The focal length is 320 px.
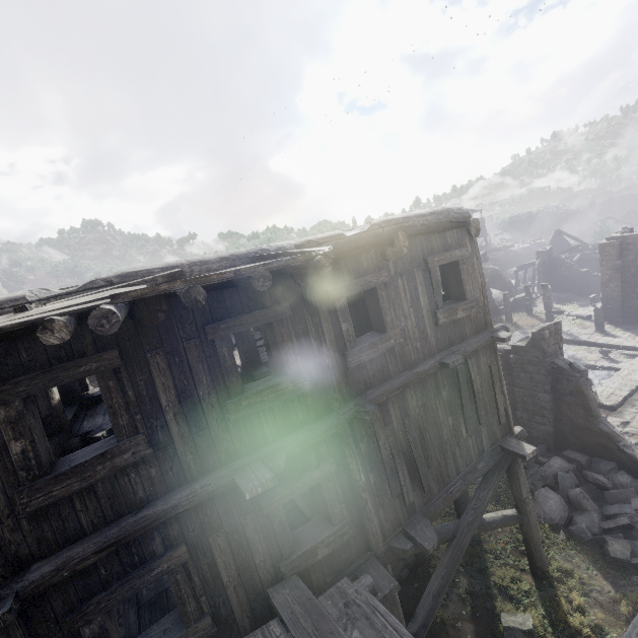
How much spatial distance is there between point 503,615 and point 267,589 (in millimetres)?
6902

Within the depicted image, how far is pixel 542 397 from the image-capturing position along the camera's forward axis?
1259 cm

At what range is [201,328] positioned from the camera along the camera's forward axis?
14.9ft

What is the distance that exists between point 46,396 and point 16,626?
4.69 meters

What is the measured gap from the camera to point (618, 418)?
1513cm

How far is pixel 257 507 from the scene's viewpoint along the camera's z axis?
16.0 ft

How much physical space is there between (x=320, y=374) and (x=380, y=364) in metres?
1.30

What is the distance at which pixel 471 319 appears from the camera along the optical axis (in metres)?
7.37

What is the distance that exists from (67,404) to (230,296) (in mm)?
7761

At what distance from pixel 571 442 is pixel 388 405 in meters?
10.9

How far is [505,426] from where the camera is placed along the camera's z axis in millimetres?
8082

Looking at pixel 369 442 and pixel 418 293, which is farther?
pixel 418 293

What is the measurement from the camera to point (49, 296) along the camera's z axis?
12.0ft

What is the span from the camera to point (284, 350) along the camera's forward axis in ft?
16.7

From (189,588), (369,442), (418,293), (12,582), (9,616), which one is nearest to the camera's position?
(9,616)

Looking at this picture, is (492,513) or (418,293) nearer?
(418,293)

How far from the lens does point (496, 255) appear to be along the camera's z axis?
5993 cm

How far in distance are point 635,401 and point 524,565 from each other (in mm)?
12458

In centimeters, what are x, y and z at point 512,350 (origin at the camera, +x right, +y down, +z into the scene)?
(786, 128, 1315)

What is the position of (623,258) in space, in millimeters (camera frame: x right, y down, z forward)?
(23239, -4640, 24807)

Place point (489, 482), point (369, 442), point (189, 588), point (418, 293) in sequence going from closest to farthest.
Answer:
1. point (189, 588)
2. point (369, 442)
3. point (418, 293)
4. point (489, 482)

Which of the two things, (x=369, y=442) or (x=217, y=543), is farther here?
(x=369, y=442)

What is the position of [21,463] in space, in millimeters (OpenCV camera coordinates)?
(-3243, 1573, 3532)
